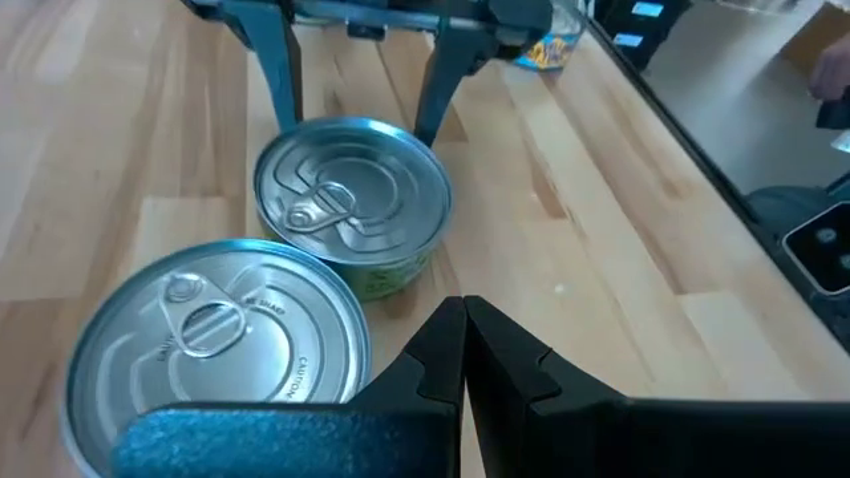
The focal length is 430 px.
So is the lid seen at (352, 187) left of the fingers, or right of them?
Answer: left
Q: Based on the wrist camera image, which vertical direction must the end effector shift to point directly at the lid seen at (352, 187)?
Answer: up
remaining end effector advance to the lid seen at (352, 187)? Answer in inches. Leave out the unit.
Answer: 2.4
